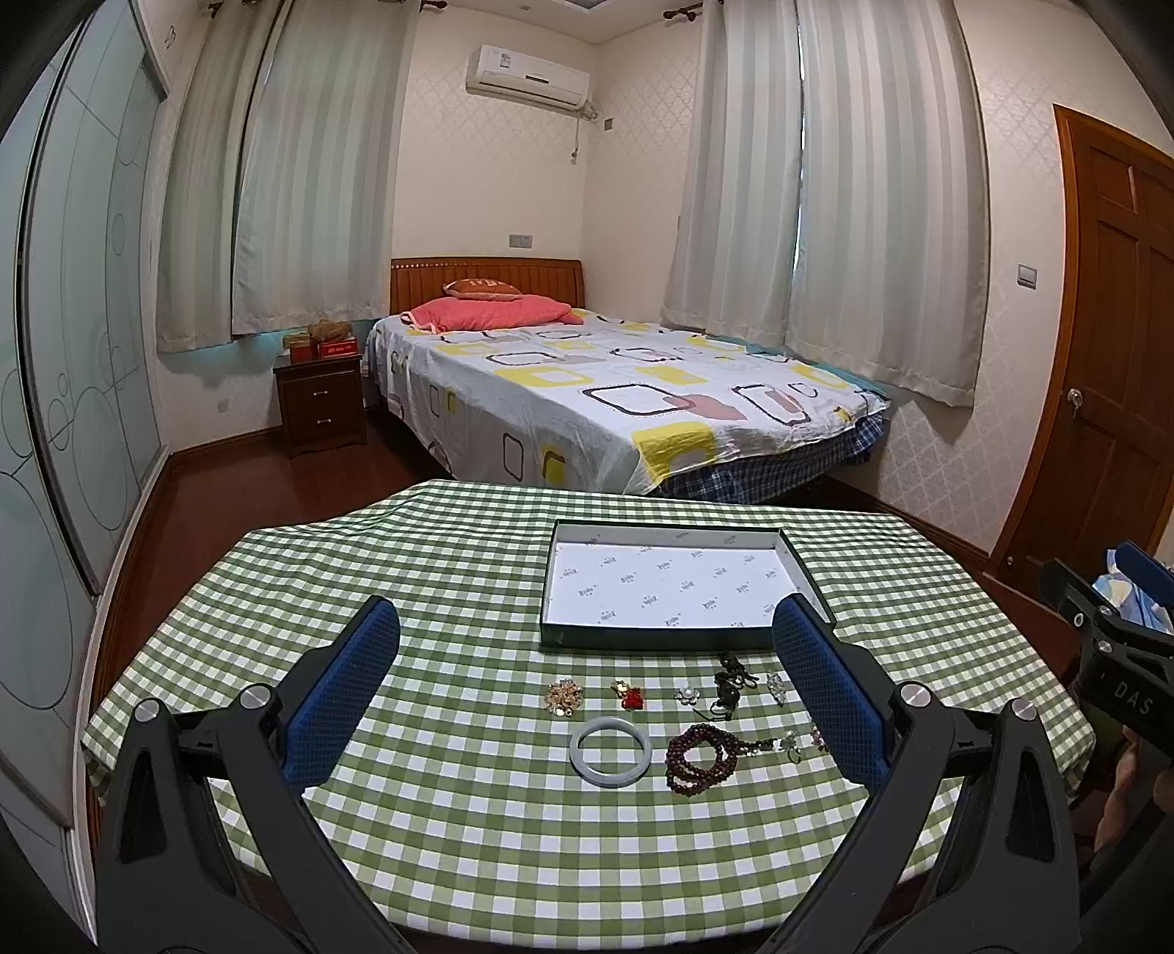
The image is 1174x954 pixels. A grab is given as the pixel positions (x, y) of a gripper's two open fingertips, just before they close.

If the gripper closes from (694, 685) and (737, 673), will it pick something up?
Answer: No

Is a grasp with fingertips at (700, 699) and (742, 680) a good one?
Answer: Yes

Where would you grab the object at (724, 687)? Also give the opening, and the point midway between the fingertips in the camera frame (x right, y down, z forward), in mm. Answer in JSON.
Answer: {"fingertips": [[705, 668], [747, 718]], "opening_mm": 73, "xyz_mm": [133, 212, 387]}

